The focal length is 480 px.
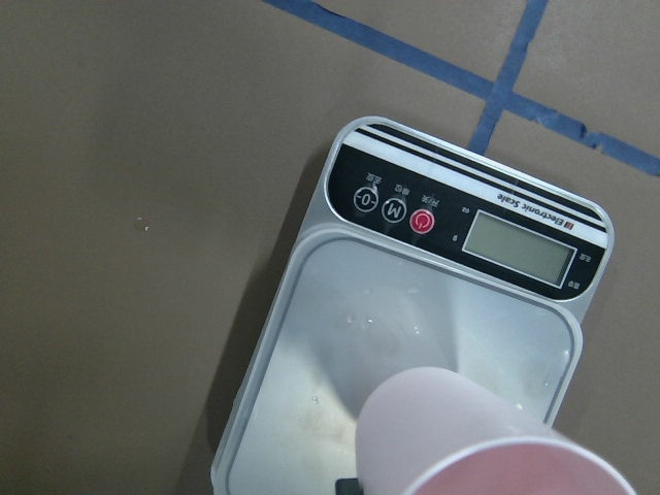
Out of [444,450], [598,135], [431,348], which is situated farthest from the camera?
[598,135]

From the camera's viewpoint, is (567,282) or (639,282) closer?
(567,282)

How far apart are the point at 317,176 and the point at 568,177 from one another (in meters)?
0.133

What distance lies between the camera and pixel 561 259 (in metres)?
0.242

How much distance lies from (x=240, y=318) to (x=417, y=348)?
91 millimetres

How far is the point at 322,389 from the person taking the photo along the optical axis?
231 millimetres

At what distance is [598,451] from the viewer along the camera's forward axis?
0.273 meters

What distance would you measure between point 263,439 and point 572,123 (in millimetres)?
225

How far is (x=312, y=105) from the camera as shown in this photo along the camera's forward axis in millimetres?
241

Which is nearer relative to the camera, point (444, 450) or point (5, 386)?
point (444, 450)

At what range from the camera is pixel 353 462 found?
238mm

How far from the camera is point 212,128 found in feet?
0.784

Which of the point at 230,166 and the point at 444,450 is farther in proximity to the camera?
the point at 230,166

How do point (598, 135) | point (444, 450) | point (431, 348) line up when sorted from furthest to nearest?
point (598, 135), point (431, 348), point (444, 450)

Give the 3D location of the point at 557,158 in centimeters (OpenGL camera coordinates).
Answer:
(11.9, 4.8, -25.2)

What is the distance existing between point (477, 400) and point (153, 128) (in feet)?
0.640

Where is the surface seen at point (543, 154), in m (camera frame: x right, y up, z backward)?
(0.112, 0.050, -0.252)

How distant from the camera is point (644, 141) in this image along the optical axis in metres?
0.255

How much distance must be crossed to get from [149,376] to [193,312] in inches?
1.63

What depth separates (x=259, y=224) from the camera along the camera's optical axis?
0.805 ft

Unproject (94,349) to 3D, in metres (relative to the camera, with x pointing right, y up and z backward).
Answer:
(-0.122, -0.051, -0.247)

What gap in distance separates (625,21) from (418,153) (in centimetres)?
13.3

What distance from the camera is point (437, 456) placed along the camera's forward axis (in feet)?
0.474
